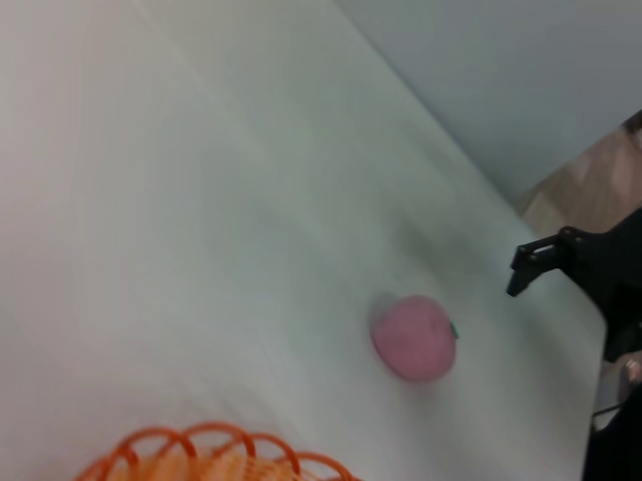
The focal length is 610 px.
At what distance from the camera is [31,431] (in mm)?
265

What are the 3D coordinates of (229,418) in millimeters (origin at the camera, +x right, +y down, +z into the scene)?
(-46, 95, 331)

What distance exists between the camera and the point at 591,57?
27.95 inches

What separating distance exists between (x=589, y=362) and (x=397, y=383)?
1.087 feet

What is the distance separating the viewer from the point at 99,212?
357mm

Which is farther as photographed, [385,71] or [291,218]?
[385,71]

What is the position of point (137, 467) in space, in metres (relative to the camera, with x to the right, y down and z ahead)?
(-0.079, 0.101, 0.277)

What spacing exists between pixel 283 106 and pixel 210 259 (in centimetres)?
22.8

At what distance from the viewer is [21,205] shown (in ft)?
1.07

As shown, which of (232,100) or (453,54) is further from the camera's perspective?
(453,54)

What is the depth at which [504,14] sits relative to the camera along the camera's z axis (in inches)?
29.26

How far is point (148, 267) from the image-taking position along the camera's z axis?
35.7cm

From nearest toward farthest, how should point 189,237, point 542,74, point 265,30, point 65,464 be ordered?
point 65,464
point 189,237
point 265,30
point 542,74

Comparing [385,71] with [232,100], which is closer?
[232,100]

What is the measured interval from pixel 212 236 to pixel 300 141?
18.0 cm

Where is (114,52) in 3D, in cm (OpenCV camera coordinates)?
(-14.6, -14.0, 45.3)

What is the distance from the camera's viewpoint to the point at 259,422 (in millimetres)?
343

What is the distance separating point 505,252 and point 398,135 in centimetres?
18.0

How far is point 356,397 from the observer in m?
0.41

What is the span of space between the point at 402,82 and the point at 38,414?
0.66 meters

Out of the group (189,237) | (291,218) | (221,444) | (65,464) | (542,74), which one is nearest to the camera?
(65,464)

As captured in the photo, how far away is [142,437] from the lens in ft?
0.97

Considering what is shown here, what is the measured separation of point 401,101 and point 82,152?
485 millimetres
